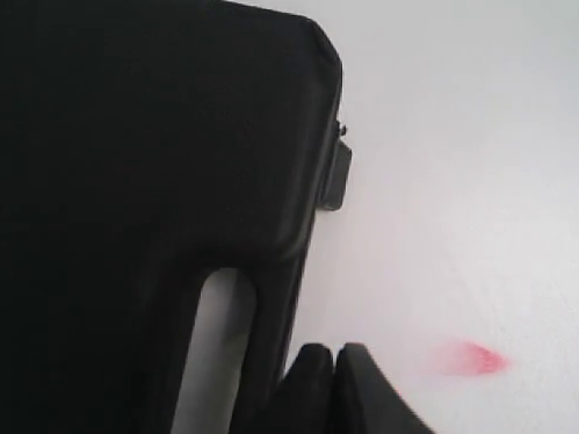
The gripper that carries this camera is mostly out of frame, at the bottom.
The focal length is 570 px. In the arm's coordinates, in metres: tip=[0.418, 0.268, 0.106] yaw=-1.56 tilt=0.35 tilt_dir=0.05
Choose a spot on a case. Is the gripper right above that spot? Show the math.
Case: at (95, 232)
Spot straight below the gripper: (328, 333)
Offset right in the image ≈ -0.078 m
Offset up in the image ≈ 0.039 m
Image right, in the arm's axes = (cos(yaw), sin(yaw)) = (cos(-1.56), sin(-1.56)) = (0.011, -1.000)
Image up, in the arm's axes = (-sin(yaw), cos(yaw)) = (1.000, 0.011)
Move = offset right * image right + offset up * image up = -0.078 * (0.011, -1.000) + 0.039 * (1.000, 0.011) = (0.038, 0.078) m
New position = tip + move = (0.418, 0.268) + (0.038, 0.078) = (0.456, 0.346) m
Length of the move = sqrt(0.038^2 + 0.078^2) = 0.087 m
Lined up (within 0.02 m)? 0.087 >= 0.02, so no
